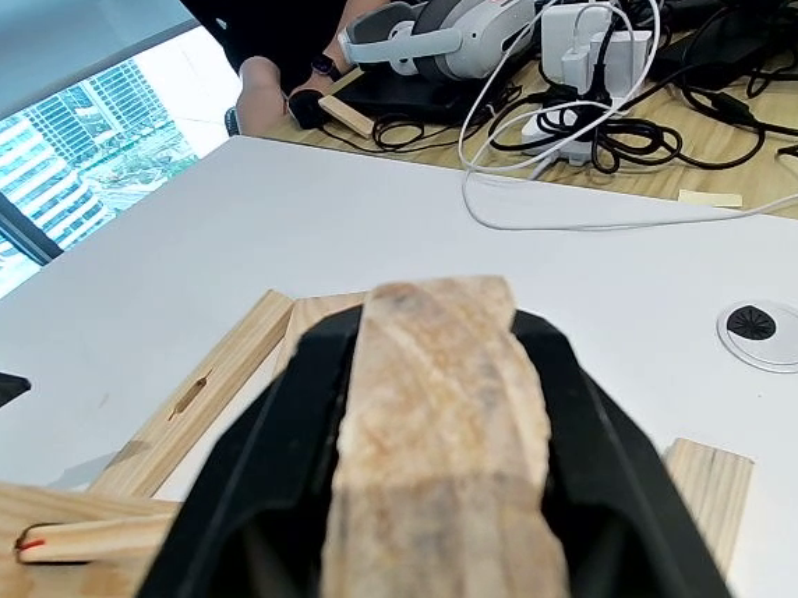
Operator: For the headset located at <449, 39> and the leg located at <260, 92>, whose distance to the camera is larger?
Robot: As for the headset located at <449, 39> and the leg located at <260, 92>, the farther away is the leg.
